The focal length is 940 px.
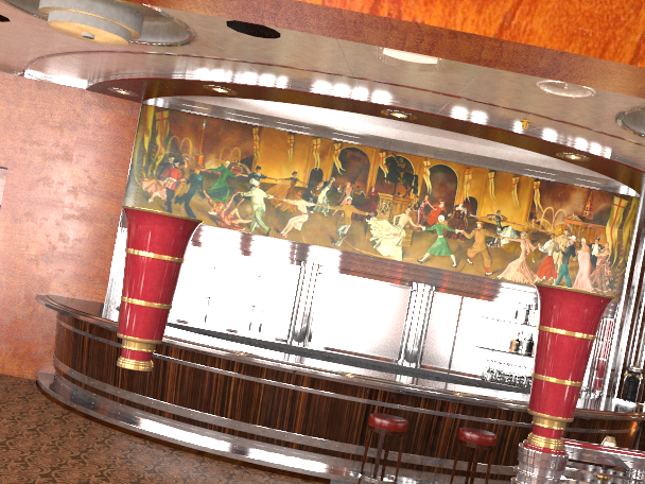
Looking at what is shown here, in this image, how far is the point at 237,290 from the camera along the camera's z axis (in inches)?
469

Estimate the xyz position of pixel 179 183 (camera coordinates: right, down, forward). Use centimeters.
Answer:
(-176, -72, 1179)

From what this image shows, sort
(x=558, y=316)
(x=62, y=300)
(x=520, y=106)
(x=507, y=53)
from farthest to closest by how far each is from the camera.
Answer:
(x=62, y=300)
(x=520, y=106)
(x=558, y=316)
(x=507, y=53)

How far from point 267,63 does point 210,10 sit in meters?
6.10

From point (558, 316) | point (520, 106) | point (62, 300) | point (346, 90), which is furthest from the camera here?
point (62, 300)

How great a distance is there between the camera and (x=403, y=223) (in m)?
11.6

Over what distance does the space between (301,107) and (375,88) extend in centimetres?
303

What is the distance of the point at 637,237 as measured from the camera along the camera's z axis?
1139cm

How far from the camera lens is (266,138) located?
11771 millimetres

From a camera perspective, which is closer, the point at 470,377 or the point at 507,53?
the point at 507,53

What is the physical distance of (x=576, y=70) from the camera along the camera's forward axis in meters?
2.21

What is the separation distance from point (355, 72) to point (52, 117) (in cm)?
502

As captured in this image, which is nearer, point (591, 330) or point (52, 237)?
point (591, 330)

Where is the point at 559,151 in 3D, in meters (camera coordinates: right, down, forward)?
(2.39, -0.91, 9.43)

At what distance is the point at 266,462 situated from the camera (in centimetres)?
861

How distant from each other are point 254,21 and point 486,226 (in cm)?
950

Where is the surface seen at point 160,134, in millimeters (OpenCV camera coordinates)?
(-1988, -1320, 11832)

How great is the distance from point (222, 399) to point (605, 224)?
5446 millimetres

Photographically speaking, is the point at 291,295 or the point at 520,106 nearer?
the point at 520,106

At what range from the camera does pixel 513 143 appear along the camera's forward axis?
952cm

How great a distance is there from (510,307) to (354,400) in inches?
149

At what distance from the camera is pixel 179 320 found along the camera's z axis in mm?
11912

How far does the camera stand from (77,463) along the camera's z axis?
25.3 feet
